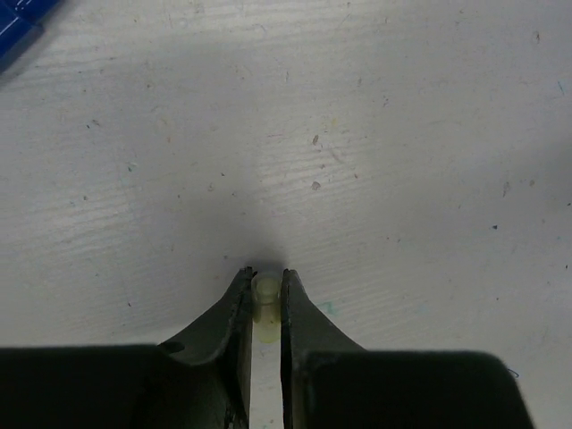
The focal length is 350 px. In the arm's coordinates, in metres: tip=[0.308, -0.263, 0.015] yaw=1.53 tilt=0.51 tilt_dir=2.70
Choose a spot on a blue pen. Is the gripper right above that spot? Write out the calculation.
Blue pen: pixel (24, 17)
Going straight down, the gripper lands at: (272, 274)
Error right in the image ≈ -0.069 m
Error up in the image ≈ 0.092 m
Image right, in the arm's axes = (cos(yaw), sin(yaw)) = (cos(1.53), sin(1.53)) = (0.041, 0.999)
Image up, in the arm's axes = (-sin(yaw), cos(yaw)) = (-0.999, 0.041)
Move = error right × image right + error up × image up = -0.069 × (0.041, 0.999) + 0.092 × (-0.999, 0.041) = (-0.095, -0.065) m
New position = tip + move = (0.308, -0.263) + (-0.095, -0.065) = (0.213, -0.328) m
Distance to move = √((-0.095)² + (-0.065)²) = 0.115 m
Lined up (within 0.02 m)? 0.115 ≥ 0.02, so no
